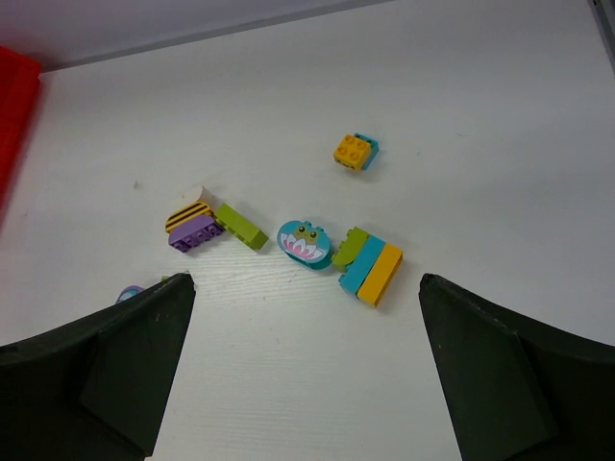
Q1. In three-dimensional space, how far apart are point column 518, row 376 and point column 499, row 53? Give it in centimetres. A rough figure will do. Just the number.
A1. 51

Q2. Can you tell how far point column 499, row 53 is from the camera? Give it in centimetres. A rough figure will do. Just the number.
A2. 47

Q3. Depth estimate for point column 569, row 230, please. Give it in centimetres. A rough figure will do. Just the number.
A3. 38

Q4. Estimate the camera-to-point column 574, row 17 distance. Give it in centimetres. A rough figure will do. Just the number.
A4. 47

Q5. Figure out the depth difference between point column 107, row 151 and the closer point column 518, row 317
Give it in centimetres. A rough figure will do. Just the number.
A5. 48

